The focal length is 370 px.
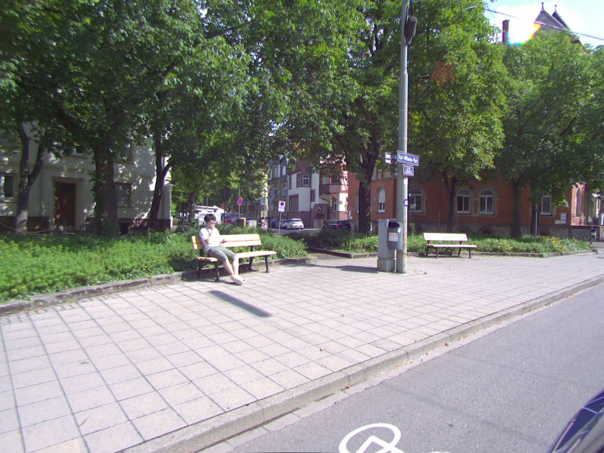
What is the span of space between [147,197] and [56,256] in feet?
74.5

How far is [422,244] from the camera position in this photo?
1413cm

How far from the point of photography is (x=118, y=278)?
634 centimetres

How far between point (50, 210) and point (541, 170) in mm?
27824

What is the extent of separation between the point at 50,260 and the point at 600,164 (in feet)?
66.6

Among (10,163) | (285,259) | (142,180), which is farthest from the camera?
(142,180)

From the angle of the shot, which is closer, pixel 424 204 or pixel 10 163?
pixel 10 163

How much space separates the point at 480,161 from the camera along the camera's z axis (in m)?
14.9

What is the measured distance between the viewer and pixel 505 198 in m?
34.5

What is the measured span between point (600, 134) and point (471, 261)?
10643 mm

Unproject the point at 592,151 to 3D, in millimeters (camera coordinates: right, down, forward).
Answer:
(13113, -3246, 17233)

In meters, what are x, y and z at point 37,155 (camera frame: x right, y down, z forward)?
(-13.74, -3.56, 19.09)

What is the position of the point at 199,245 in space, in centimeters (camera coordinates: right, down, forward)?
(-205, 37, 745)

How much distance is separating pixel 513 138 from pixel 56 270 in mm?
21636

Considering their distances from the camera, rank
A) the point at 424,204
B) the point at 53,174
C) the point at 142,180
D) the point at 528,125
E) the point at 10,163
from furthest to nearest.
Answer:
the point at 424,204, the point at 142,180, the point at 53,174, the point at 10,163, the point at 528,125

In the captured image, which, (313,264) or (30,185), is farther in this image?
(30,185)

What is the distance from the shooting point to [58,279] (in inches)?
215

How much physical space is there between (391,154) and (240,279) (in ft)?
17.2

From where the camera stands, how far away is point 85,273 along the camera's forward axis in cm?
578

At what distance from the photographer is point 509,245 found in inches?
624

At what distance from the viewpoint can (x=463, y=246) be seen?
14583mm

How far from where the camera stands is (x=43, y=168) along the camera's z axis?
22580 millimetres

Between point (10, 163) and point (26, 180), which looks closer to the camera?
point (26, 180)
